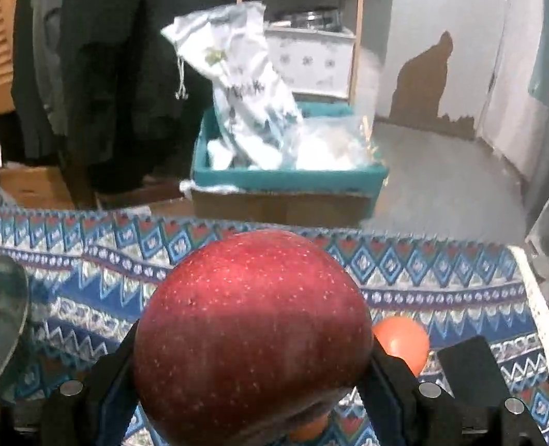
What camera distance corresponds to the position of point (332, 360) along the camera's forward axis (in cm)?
6.9

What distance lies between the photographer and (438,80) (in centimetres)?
143.3

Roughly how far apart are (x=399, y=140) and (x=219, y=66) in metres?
1.22

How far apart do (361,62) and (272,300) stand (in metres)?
1.13

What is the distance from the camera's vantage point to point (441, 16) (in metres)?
1.19

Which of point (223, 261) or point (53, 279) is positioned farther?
point (53, 279)

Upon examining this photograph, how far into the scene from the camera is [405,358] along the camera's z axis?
9.71 inches

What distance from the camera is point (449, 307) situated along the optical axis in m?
0.34

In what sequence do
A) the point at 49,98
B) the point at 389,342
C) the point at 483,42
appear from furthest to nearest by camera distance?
the point at 483,42 → the point at 49,98 → the point at 389,342

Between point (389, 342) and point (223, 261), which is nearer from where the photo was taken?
point (223, 261)

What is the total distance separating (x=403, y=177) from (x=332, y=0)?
738mm

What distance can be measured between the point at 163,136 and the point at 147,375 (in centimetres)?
68.7

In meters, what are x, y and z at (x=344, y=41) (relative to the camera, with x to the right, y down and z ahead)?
(0.172, -0.430, 0.658)

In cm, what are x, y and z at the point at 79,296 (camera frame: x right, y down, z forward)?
(-20.8, 7.6, 29.0)

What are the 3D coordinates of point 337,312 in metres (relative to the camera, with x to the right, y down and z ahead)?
(0.015, 0.021, 0.072)

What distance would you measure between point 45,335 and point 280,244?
0.984ft

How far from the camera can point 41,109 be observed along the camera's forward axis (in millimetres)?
557

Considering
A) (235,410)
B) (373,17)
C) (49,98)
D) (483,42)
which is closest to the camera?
(235,410)

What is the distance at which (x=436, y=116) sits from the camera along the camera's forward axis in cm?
157.6

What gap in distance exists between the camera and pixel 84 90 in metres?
0.50

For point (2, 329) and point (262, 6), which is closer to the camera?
point (2, 329)

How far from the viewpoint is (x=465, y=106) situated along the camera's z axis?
1503 millimetres

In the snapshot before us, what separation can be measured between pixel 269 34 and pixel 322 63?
0.14 meters
